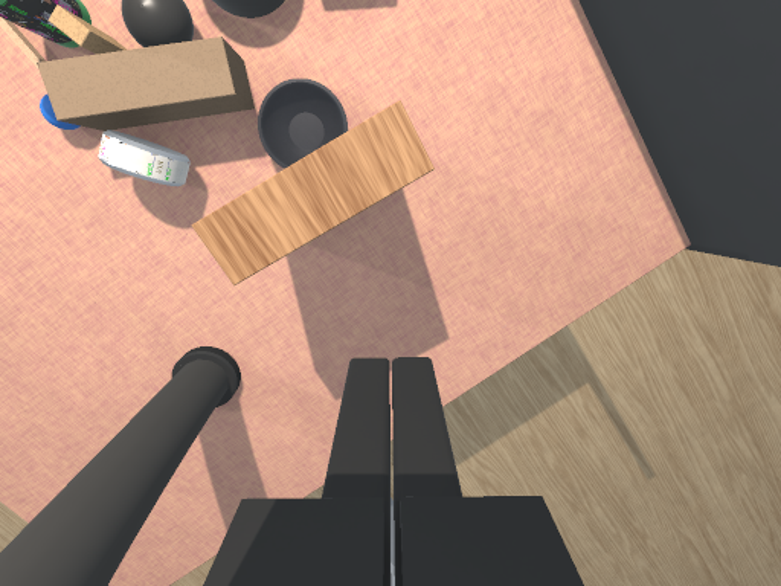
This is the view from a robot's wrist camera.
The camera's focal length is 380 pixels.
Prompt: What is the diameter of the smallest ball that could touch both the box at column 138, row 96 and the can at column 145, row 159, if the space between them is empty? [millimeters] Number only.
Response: 10

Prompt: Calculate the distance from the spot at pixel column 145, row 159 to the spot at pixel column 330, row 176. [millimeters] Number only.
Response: 270

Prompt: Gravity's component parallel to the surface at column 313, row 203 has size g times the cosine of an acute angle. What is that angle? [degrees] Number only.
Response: 90

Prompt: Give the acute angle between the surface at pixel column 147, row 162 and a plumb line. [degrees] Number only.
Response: 62

